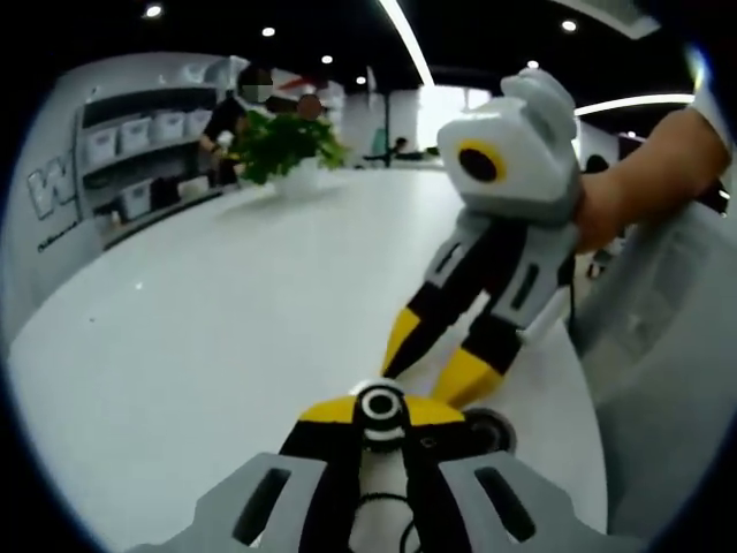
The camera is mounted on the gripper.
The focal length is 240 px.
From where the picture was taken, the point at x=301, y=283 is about twenty-seven centimetres away.
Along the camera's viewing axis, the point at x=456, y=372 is eleven centimetres out.
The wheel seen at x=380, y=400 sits twelve centimetres from the camera.
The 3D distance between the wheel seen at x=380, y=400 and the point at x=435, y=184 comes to one hundred three centimetres.
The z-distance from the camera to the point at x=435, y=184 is ninety-nine centimetres.
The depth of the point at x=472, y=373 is eleven centimetres.
